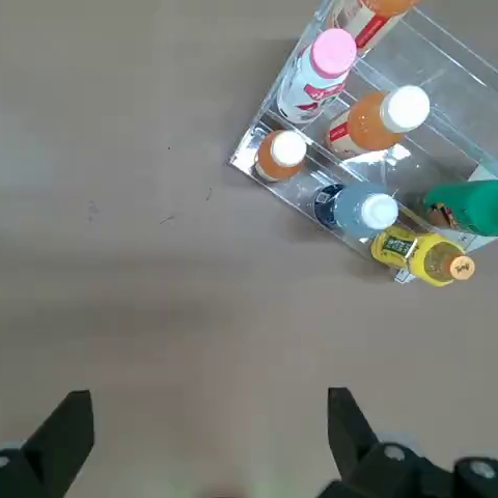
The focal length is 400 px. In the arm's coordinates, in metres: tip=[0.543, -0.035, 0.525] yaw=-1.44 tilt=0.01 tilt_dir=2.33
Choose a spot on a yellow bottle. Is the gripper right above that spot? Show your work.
Yellow bottle: at (434, 258)
Going straight down, the gripper lands at: (233, 246)
Offset right in the image ≈ 0.249 m
Offset up in the image ≈ 0.004 m
Image right, in the arm's axes = (cos(yaw), sin(yaw)) = (cos(-1.44), sin(-1.44)) = (0.130, -0.991)
Image up, in the arm's axes = (-sin(yaw), cos(yaw)) = (0.991, 0.130)
Move = offset right · image right + offset up · image up = 0.249 · (0.130, -0.991) + 0.004 · (0.991, 0.130) = (0.036, -0.246) m
New position = tip + move = (0.543, -0.035) + (0.036, -0.246) = (0.579, -0.281) m
Distance to move = √(0.036² + (-0.246)²) = 0.249 m
Lined up (within 0.02 m)? 0.249 ≥ 0.02, so no
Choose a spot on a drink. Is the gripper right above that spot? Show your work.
Drink: at (374, 125)
Going straight down, the gripper lands at: (233, 246)
Offset right in the image ≈ 0.144 m
Offset up in the image ≈ 0.149 m
Image right, in the arm's axes = (cos(yaw), sin(yaw)) = (cos(-1.44), sin(-1.44)) = (0.130, -0.991)
Image up, in the arm's axes = (-sin(yaw), cos(yaw)) = (0.991, 0.130)
Move = offset right · image right + offset up · image up = 0.144 · (0.130, -0.991) + 0.149 · (0.991, 0.130) = (0.166, -0.123) m
New position = tip + move = (0.543, -0.035) + (0.166, -0.123) = (0.709, -0.158) m
Distance to move = √(0.166² + (-0.123)²) = 0.207 m
Lined up (within 0.02 m)? 0.207 ≥ 0.02, so no
